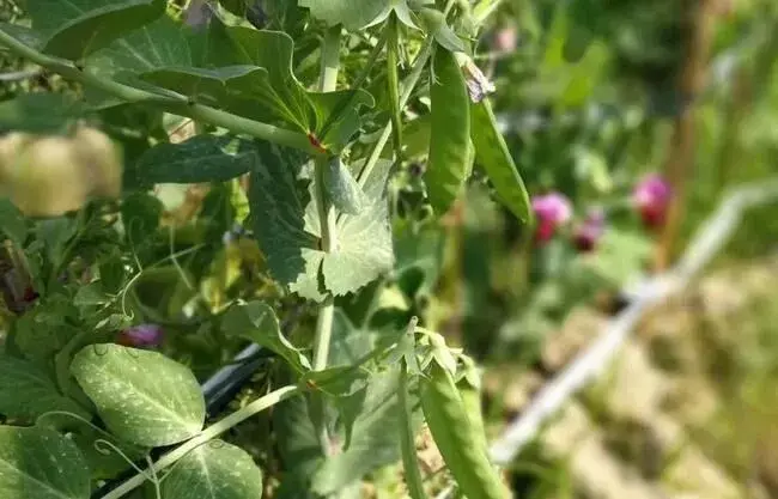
**would the green foliage @ column 140, row 394 be more than 7.2 cm across**
Nope

**The thick plant stem @ column 328, row 237: how wide, in centimetres?**
Around 0.6 cm

**What gripper opening do I need for the green pea pod @ column 448, row 132, in centimetres?**
Around 1.5 cm

**What is the real-world size of the green foliage @ column 140, row 394 at its longest, in centimetres?**
Around 5.9 cm

**Say the depth of the green foliage @ column 140, row 394. [centimetres]**
Around 73.2 cm

**Along its longest axis, how long is the green pea pod @ column 448, row 132, in centimetres?**
Around 6.3 cm

